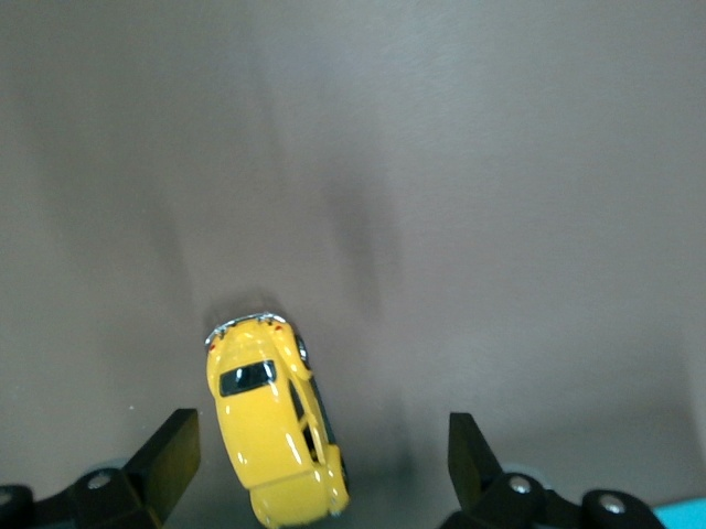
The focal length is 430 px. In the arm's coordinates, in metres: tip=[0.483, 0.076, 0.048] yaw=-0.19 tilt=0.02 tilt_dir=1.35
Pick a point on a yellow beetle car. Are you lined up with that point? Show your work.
Yellow beetle car: pixel (274, 423)
Spot straight below the gripper: (333, 372)
Error right in the picture ≈ -0.025 m
Error up in the picture ≈ -0.012 m
Picture right, in the arm's axes = (cos(yaw), sin(yaw)) = (cos(-0.19), sin(-0.19)) = (0.982, -0.189)
Picture up, in the arm's axes = (-sin(yaw), cos(yaw)) = (0.189, 0.982)
Move = error right × picture right + error up × picture up = -0.025 × (0.982, -0.189) + (-0.012) × (0.189, 0.982) = (-0.027, -0.007) m
Goal = tip + move = (0.483, 0.076) + (-0.027, -0.007) = (0.456, 0.069) m
Length of the move = √((-0.027)² + (-0.007)²) = 0.028 m
Lined up (within 0.02 m)? 0.028 ≥ 0.02, so no
